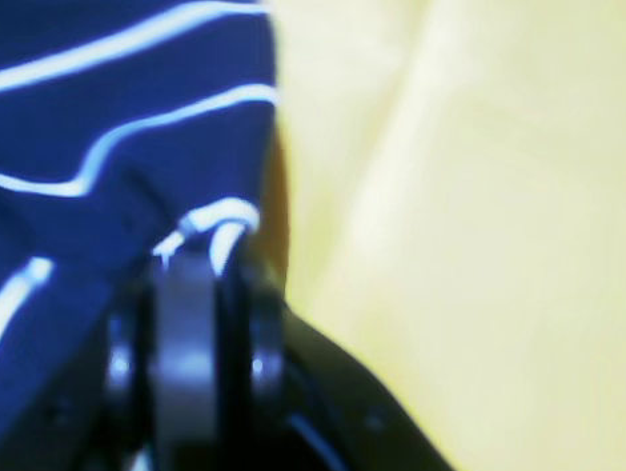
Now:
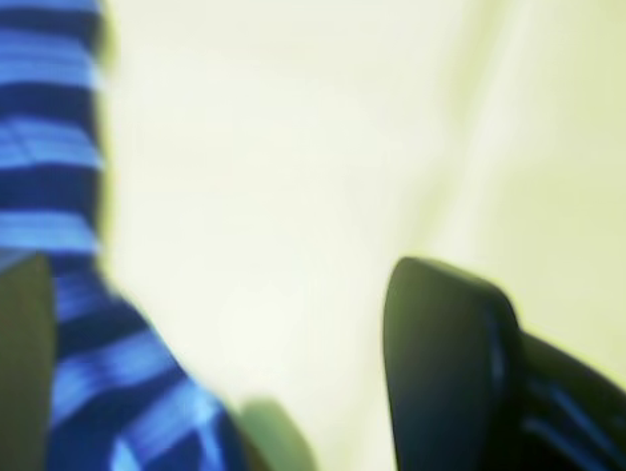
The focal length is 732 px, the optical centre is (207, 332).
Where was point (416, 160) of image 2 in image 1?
[349, 65]
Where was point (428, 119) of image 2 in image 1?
[363, 18]
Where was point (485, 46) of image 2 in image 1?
out of view
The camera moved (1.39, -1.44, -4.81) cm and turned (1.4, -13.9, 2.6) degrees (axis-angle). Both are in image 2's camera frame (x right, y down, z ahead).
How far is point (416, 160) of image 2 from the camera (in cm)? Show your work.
In image 1: (349, 65)
Lens distortion: small
With the camera's turn undone = (349, 65) rotated by (-1.4, 13.9, -2.6) degrees = (531, 54)
Shift in x = 531 − 416 = 115 px
Pixels from centre = 531 − 207 = 324 px
Depth = (focal length × move right − pixels from centre × move ahead) / shift = (732 × 1.39 − 324 × (-4.81)) / 115 = (1017.48 − (-1558.44)) / 115 = 2575.92 / 115 = 22.4 cm
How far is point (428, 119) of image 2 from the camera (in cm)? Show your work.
In image 1: (363, 18)
Lens distortion: small
With the camera's turn undone = (363, 18) rotated by (-1.4, 13.9, -2.6) degrees = (544, 2)
Shift in y = 2 − 119 = -117 px
Pixels from centre = 2 − 332 = -330 px
Depth = (focal length × move down − pixels from centre × move ahead) / shift = (732 × (-1.44) − (-330) × (-4.81)) / (-117) = (-1054.08 − 1587.3) / (-117) = -2641.38 / (-117) = 22.6 cm
